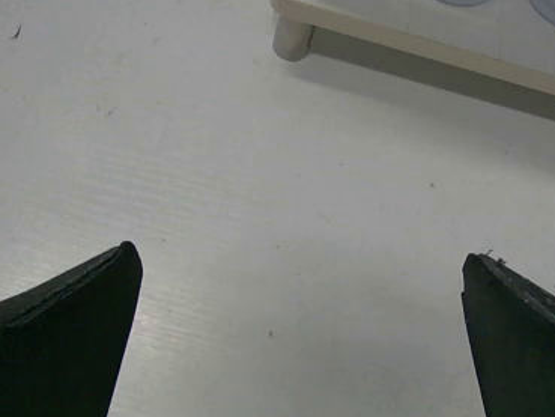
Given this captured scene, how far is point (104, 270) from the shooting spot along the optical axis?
13.1cm

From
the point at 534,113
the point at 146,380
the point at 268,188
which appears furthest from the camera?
the point at 534,113

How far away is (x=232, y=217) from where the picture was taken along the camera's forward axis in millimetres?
350

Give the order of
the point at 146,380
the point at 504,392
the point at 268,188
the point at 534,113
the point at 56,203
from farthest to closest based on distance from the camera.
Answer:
the point at 534,113, the point at 268,188, the point at 56,203, the point at 146,380, the point at 504,392

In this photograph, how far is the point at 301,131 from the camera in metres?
0.378

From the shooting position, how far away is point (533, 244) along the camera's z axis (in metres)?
0.373

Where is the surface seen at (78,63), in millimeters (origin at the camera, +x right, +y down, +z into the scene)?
(-123, -90, 373)

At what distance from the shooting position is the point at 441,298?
0.350 m

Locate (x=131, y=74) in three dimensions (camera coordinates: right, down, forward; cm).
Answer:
(-9.1, -8.4, 37.5)

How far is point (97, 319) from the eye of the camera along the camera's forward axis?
0.419 ft

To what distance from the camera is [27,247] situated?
0.327 meters

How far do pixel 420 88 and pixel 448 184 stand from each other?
0.074 m

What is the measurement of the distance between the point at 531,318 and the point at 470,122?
32.6 cm

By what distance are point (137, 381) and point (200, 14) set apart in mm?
238

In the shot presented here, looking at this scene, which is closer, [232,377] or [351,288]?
[232,377]

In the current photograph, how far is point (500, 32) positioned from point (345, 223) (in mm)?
152

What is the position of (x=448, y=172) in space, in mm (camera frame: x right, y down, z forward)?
(114, -24, 383)

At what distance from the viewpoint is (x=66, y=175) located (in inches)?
13.58

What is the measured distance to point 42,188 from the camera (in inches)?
13.39

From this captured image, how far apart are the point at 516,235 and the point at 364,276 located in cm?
10.9

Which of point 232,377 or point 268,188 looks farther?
point 268,188

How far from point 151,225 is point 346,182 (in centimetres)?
12.1
